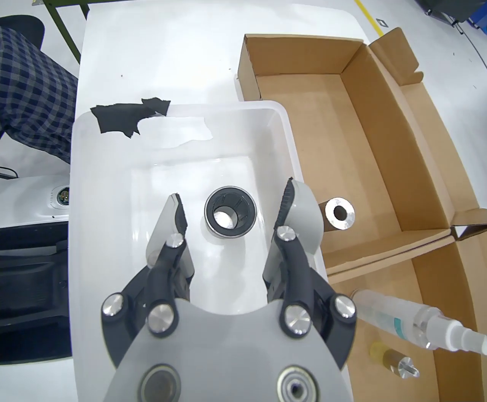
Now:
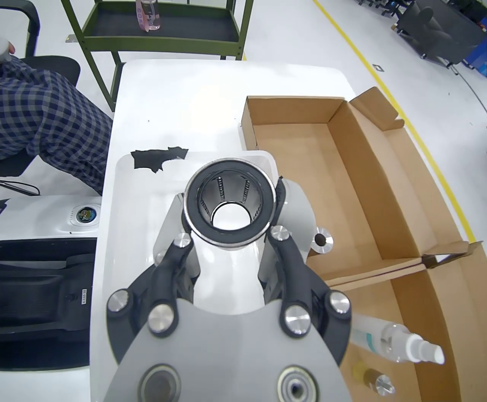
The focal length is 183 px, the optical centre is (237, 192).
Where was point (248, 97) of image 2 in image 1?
[246, 36]
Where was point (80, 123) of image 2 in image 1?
[41, 87]
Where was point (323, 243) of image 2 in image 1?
[344, 217]
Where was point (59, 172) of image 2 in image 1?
[36, 151]
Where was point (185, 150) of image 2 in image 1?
[166, 103]
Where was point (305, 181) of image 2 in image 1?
[316, 144]
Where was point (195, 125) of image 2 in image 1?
[180, 79]
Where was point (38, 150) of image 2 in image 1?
[1, 126]
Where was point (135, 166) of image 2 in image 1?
[101, 130]
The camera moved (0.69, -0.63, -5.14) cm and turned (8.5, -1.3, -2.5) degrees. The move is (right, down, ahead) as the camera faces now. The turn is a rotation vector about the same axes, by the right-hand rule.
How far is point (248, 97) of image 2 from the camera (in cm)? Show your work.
Match in image 1: (246, 36)
Lens distortion: too large to triangulate
Depth by eye: about 32.2 cm
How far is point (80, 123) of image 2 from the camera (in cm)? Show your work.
Match in image 1: (41, 87)
Lens distortion: too large to triangulate
Depth by eye: about 38.2 cm
